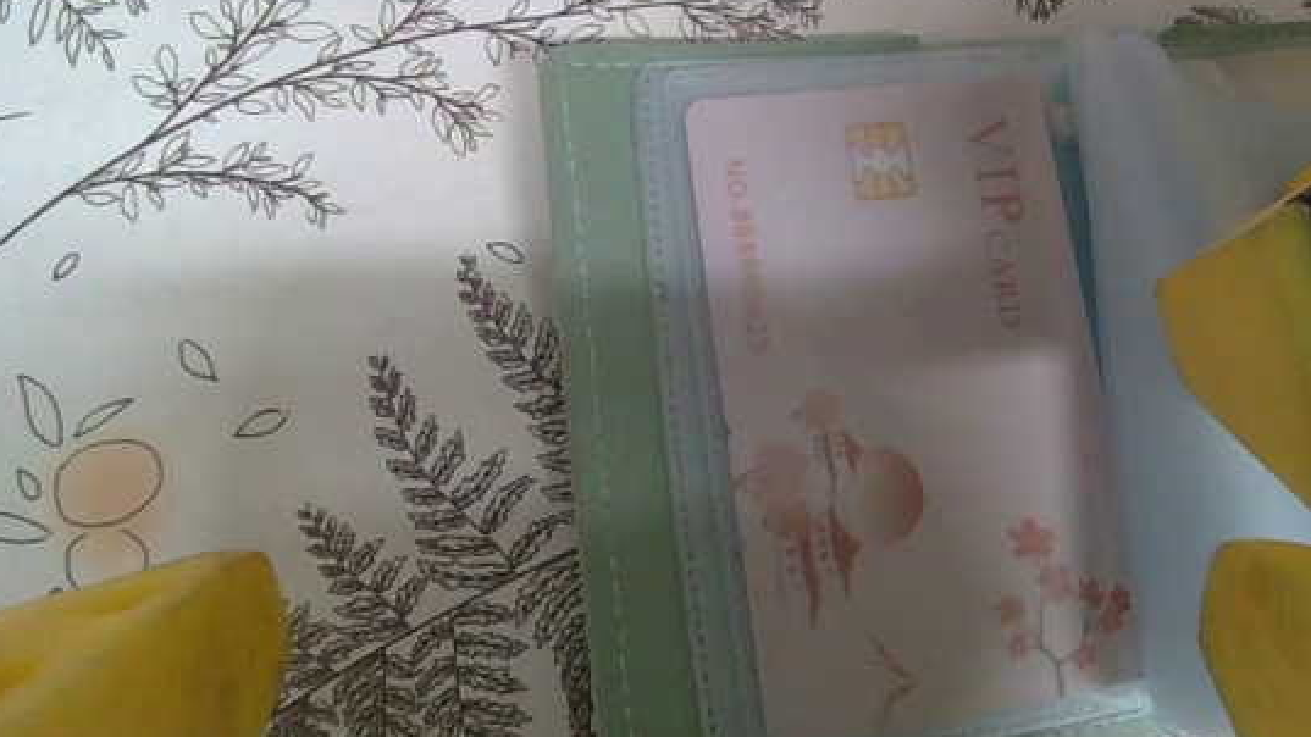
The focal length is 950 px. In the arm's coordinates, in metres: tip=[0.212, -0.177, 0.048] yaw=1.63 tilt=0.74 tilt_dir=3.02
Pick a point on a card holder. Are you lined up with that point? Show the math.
Card holder: pixel (587, 457)
Spot straight below the gripper: (716, 570)
Offset right in the picture: about -0.016 m
Offset up in the picture: about 0.014 m
Picture right, in the arm's axes = (cos(yaw), sin(yaw)) = (cos(1.63), sin(1.63)) = (-0.059, 0.998)
Picture up, in the arm's axes = (-sin(yaw), cos(yaw)) = (-0.998, -0.059)
Move = offset right * picture right + offset up * picture up = -0.016 * (-0.059, 0.998) + 0.014 * (-0.998, -0.059) = (-0.013, -0.017) m
Goal = tip + move = (0.212, -0.177) + (-0.013, -0.017) = (0.199, -0.194) m
Length of the move = sqrt((-0.013)^2 + (-0.017)^2) = 0.021 m
Lined up (within 0.02 m)? 0.021 >= 0.02, so no
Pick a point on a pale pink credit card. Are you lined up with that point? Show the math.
Pale pink credit card: pixel (899, 386)
Spot straight below the gripper: (716, 570)
Offset right in the picture: about 0.025 m
Offset up in the picture: about 0.024 m
Picture right, in the arm's axes = (cos(yaw), sin(yaw)) = (cos(1.63), sin(1.63)) = (-0.059, 0.998)
Picture up, in the arm's axes = (-sin(yaw), cos(yaw)) = (-0.998, -0.059)
Move = offset right * picture right + offset up * picture up = 0.025 * (-0.059, 0.998) + 0.024 * (-0.998, -0.059) = (-0.025, 0.024) m
Goal = tip + move = (0.212, -0.177) + (-0.025, 0.024) = (0.187, -0.153) m
Length of the move = sqrt((-0.025)^2 + 0.024^2) = 0.035 m
Lined up (within 0.02 m)? 0.035 >= 0.02, so no
